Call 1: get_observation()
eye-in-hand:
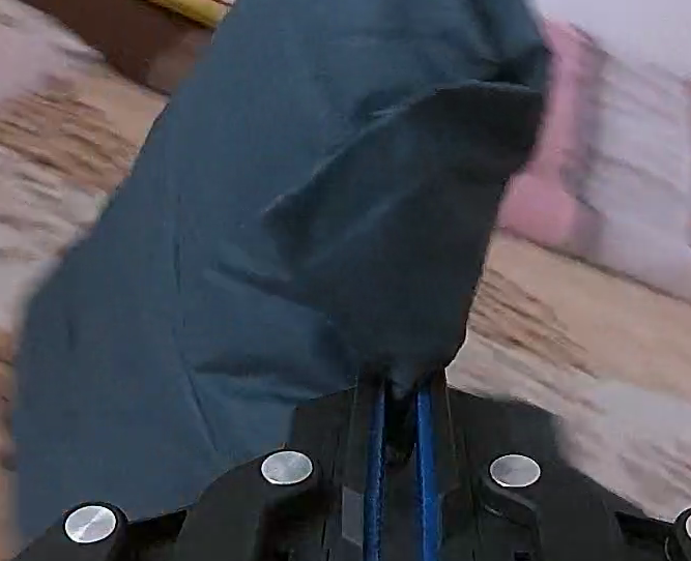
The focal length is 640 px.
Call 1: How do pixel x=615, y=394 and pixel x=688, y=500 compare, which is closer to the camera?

pixel x=688, y=500

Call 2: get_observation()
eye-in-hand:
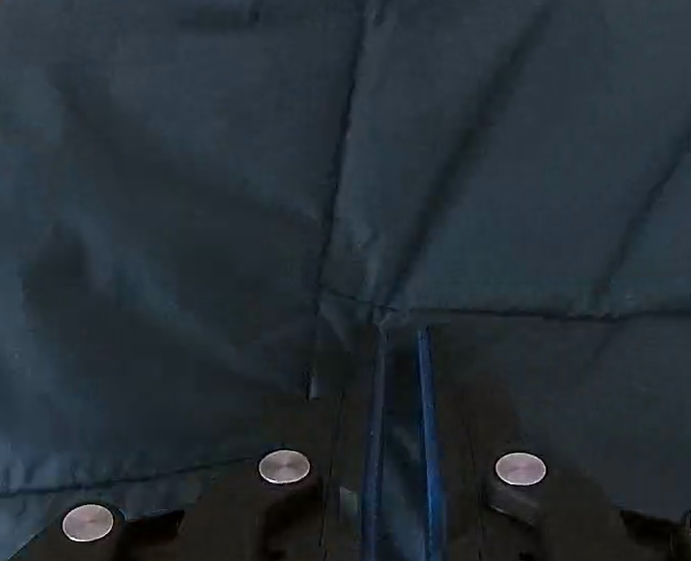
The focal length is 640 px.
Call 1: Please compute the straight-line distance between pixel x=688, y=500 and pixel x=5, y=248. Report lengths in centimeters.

81.2 centimeters

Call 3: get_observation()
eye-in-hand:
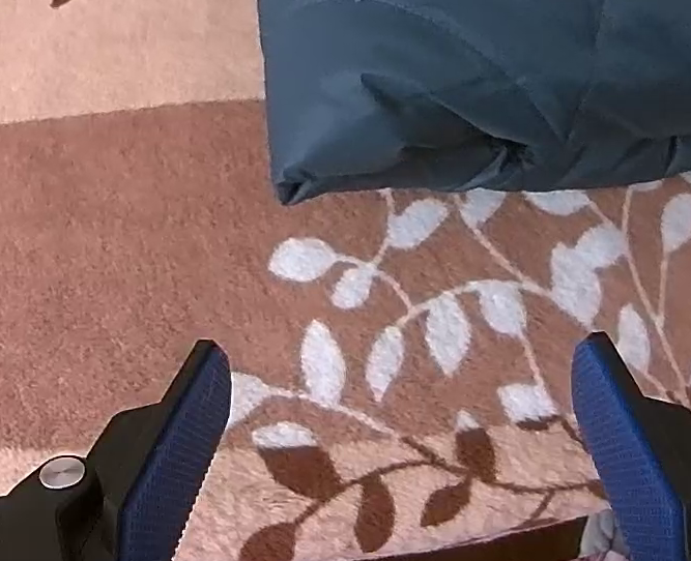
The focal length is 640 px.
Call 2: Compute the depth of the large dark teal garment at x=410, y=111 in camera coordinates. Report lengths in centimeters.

14.0 centimeters

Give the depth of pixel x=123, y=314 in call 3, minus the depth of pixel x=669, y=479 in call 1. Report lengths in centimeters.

-46.9 centimeters

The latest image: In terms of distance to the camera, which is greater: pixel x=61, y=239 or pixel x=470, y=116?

pixel x=61, y=239

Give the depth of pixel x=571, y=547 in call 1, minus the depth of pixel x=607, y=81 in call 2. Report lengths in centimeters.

-9.0 centimeters

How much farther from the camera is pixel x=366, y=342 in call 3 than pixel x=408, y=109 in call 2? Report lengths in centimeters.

8.1 centimeters

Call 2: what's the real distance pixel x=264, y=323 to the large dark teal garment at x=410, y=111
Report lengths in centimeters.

5.9 centimeters

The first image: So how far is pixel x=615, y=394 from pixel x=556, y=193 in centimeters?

44.5 centimeters

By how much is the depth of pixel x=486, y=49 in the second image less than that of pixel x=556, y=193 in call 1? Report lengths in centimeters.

95.7 centimeters

